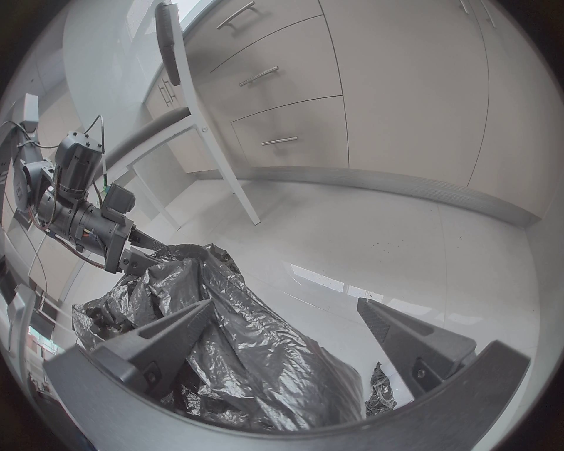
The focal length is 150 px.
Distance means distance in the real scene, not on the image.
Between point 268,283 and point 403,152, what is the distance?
1.675 ft

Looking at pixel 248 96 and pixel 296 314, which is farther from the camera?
pixel 248 96

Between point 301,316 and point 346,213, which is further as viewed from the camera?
point 346,213

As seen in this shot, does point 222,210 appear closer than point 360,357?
No

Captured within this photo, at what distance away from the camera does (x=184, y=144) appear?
79.6cm

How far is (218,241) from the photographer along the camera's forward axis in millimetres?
562

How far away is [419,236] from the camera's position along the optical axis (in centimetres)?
33.7

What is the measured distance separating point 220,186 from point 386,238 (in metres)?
0.921

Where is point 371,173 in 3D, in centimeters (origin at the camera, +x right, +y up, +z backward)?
(30.8, 17.7, -46.3)

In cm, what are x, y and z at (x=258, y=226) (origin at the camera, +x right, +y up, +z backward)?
(-8.6, -0.6, -55.2)

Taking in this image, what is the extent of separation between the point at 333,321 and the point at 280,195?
50.8cm

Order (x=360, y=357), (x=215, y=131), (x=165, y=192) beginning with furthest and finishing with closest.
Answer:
(x=165, y=192) → (x=215, y=131) → (x=360, y=357)

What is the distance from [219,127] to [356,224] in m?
0.693

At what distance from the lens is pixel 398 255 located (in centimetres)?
32.7

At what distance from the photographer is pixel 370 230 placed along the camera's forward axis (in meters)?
0.404

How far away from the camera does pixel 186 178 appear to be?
3.687 ft

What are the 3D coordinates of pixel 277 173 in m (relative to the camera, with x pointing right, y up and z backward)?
(-0.024, 0.249, -0.720)

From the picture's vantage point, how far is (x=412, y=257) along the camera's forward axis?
31.0cm

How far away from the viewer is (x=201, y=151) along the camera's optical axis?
0.772 m

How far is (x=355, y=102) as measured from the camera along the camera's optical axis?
11.77 inches

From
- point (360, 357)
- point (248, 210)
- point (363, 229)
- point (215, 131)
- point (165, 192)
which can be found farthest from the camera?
point (165, 192)

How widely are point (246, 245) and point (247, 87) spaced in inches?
21.18

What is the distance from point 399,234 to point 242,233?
1.684 feet
